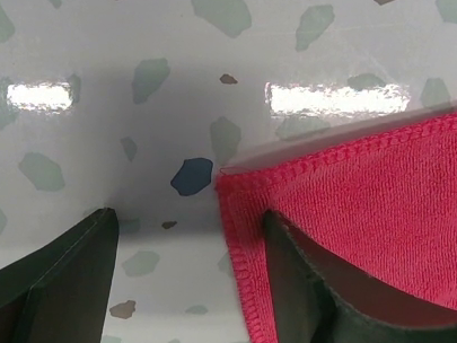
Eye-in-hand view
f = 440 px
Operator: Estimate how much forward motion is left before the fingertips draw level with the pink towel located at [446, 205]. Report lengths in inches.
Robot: 0.3 in.
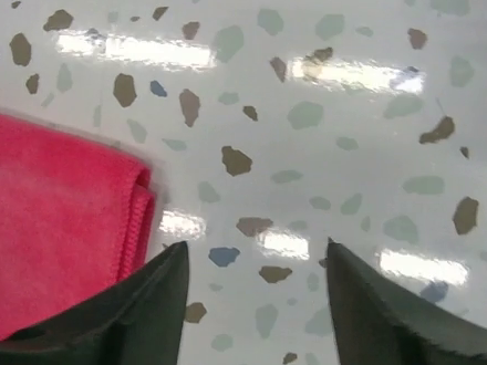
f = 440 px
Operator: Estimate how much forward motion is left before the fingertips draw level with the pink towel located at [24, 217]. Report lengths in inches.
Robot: 3.3 in.
